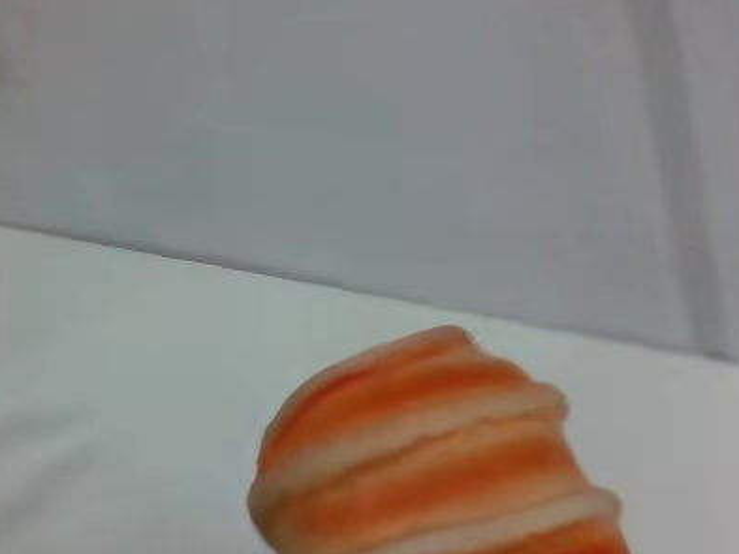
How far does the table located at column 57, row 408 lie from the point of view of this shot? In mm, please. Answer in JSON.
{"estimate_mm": 604}
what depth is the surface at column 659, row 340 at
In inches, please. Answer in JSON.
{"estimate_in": 20.7}
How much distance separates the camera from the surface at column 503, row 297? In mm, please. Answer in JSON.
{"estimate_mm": 557}
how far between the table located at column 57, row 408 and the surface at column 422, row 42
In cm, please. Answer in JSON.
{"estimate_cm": 28.7}
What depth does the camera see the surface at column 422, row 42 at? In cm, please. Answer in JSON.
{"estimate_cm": 46.6}
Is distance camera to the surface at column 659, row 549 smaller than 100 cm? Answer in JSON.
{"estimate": true}
